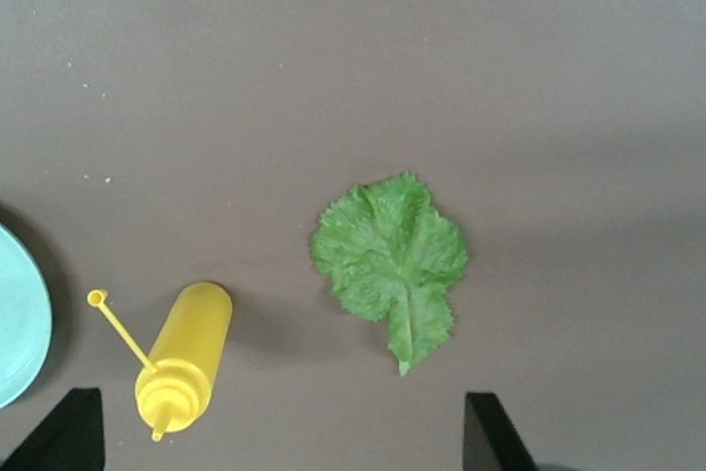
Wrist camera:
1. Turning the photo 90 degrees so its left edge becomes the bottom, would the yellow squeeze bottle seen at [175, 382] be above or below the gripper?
below
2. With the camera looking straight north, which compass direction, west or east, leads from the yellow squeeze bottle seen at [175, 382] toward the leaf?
east
